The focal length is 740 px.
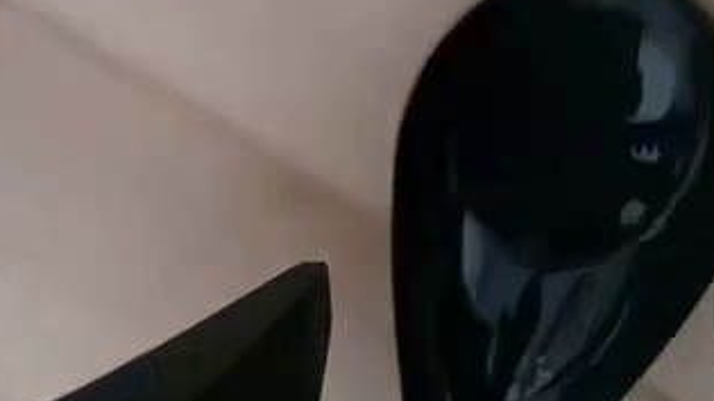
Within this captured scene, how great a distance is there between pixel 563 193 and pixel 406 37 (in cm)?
3.6

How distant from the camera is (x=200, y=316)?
0.139 metres

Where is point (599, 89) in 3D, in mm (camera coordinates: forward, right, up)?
(107, 37, 17)

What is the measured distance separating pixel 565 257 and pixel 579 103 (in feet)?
0.078

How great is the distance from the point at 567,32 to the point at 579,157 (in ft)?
0.062

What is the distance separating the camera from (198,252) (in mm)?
136

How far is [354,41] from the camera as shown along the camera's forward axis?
0.122 metres

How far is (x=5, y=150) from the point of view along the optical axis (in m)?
0.139

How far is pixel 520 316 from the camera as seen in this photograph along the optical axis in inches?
4.44

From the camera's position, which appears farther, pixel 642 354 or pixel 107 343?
pixel 107 343

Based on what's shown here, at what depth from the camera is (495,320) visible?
11.4 cm

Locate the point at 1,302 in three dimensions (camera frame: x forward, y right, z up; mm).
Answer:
(146, -65, -19)

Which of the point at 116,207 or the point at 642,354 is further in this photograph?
the point at 116,207

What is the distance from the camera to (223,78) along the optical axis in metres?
0.128

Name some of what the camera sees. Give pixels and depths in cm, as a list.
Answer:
- glossy black teardrop plate [561,189]: 11.0 cm

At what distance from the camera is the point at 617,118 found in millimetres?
107

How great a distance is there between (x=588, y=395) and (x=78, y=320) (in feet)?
0.304
